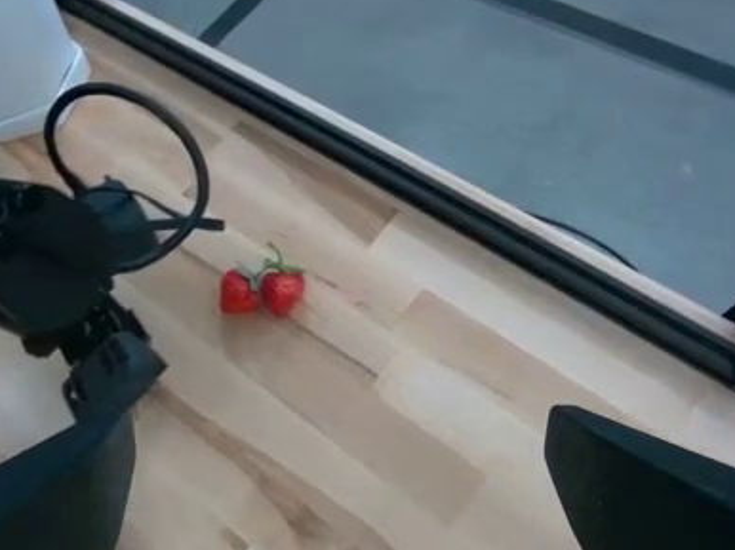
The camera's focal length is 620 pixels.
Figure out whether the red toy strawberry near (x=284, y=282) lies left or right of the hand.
left

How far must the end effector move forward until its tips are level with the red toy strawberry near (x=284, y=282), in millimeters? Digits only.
338

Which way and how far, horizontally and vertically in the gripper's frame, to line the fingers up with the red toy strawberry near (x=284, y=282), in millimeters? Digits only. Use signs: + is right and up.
-22, -72

